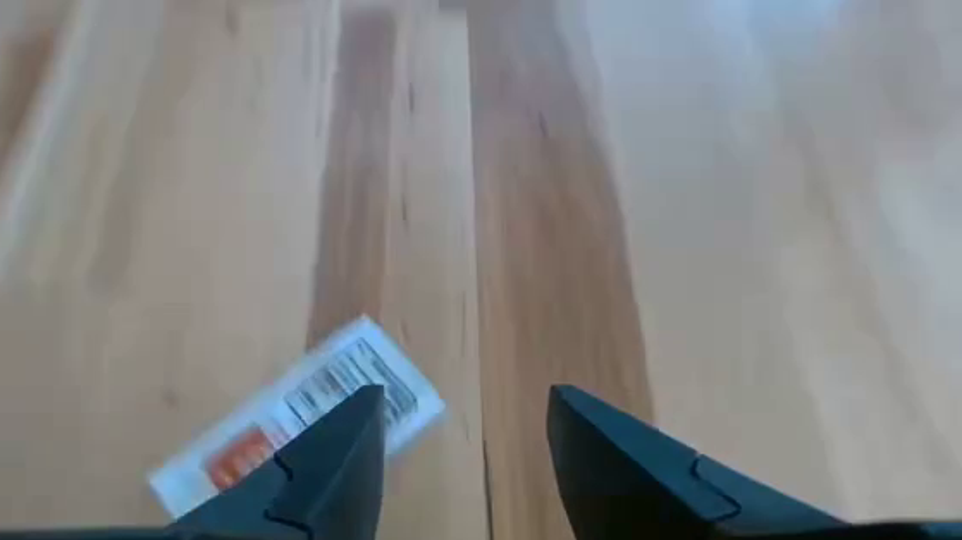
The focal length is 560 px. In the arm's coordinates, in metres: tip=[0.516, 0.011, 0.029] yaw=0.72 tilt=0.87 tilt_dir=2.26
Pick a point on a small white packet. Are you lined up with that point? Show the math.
Small white packet: pixel (355, 360)
Going straight down, the gripper lands at: (461, 442)
Gap right in the image ~ -0.027 m
Gap up in the image ~ 0.020 m
Image right, in the arm's axes = (cos(yaw), sin(yaw)) = (cos(0.72), sin(0.72)) = (0.752, 0.659)
Image up, in the arm's axes = (-sin(yaw), cos(yaw)) = (-0.659, 0.752)
Move = gap right * image right + gap up * image up = -0.027 * (0.752, 0.659) + 0.020 * (-0.659, 0.752) = (-0.033, -0.003) m
Target = tip + move = (0.516, 0.011) + (-0.033, -0.003) = (0.483, 0.008) m
Length of the move = sqrt((-0.033)**2 + (-0.003)**2) = 0.033 m
Lined up (within 0.02 m)? 0.033 >= 0.02, so no
